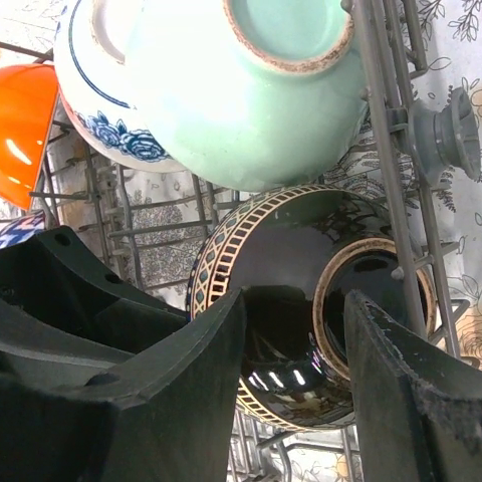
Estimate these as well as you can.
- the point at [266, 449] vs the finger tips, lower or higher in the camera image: Lower
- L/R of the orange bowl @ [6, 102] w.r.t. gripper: Left
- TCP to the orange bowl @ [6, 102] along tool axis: 180 millimetres
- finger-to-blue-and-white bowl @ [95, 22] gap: 163 millimetres
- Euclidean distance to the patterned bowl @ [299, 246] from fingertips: 24 millimetres
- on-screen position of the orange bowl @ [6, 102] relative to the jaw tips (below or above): Above
